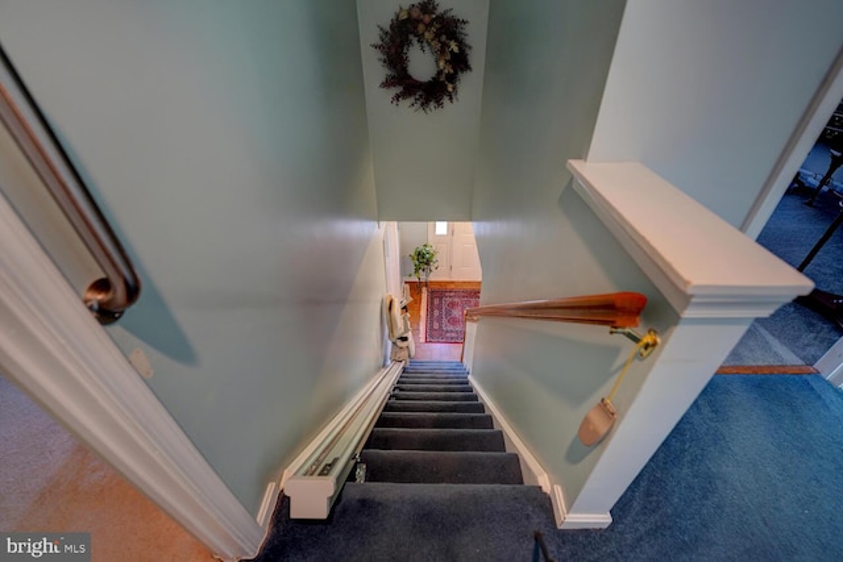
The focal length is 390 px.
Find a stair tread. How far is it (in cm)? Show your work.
Position in the image: (441, 466)
Edge pixels: (361, 461), (520, 470)
Span in the image = sqrt((520 - 361)^2 + (470 - 461)^2) = 159 px
Real span ≈ 80.3 cm
Distance from the camera = focal length * real span / span in the image = 390 * 80.3 / 159 = 197.0 cm
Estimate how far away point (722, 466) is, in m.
1.78
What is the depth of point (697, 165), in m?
1.29
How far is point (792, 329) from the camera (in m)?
2.42
